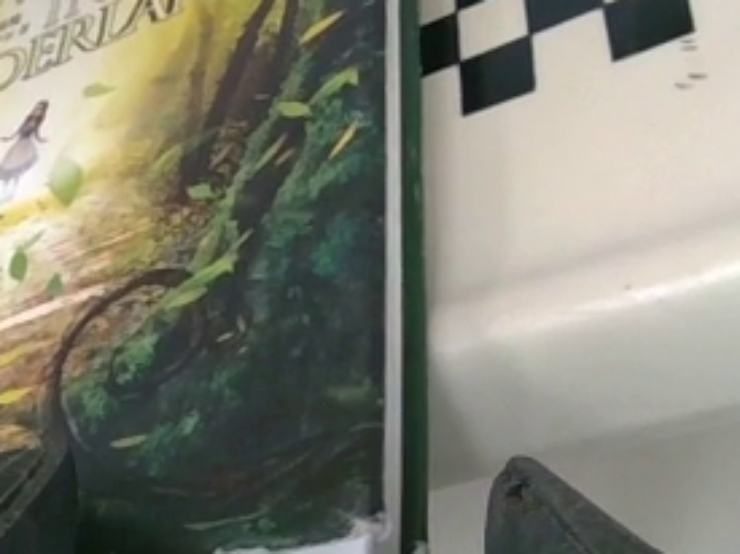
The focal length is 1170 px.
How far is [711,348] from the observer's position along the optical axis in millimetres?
150

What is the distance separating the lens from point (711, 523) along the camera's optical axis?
34.3 centimetres

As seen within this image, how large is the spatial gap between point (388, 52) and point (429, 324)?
4.1 centimetres

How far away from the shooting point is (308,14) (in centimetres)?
18.5

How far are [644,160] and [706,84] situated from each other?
0.01 meters

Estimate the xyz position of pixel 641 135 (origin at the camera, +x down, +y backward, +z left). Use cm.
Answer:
(-1.9, -16.5, -3.7)

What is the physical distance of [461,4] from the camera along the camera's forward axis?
19.8 centimetres

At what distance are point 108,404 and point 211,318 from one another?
18 mm

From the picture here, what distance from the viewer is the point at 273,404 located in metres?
0.14

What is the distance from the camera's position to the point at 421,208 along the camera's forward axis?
16.6cm

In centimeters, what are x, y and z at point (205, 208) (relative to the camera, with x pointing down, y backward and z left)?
(-1.0, -17.1, 2.4)

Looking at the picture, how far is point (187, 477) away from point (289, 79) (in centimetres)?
6.5

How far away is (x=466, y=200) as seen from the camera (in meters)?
0.17

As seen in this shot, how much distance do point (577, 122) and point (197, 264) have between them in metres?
0.06

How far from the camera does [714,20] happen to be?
17.0cm

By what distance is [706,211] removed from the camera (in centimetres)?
15.3

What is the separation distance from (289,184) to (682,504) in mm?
227

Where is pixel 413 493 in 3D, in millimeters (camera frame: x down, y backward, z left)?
(25, -135, -5)

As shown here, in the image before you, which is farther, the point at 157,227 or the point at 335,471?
the point at 157,227
